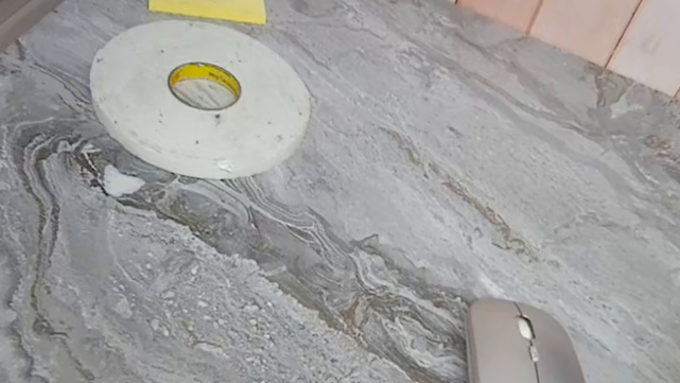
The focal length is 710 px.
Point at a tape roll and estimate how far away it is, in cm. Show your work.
Location: (199, 97)
Opposite edges: (93, 99), (309, 99)
Size in the image = 309 - 93 = 216 px
True size ≈ 11.9 cm
Distance = focal length × true size / size in the image = 710 × 11.9 / 216 = 39.1 cm
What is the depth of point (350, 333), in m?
0.34
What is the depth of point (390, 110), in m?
0.46
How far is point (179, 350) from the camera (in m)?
0.31
